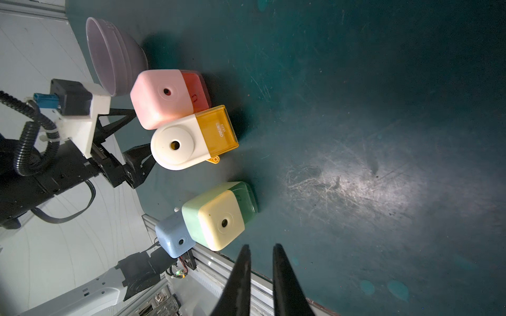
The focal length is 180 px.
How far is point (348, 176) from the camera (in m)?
0.163
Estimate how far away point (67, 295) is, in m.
0.367
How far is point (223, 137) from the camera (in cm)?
19.6
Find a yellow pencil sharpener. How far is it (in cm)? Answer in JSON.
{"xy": [190, 141], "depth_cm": 18.1}
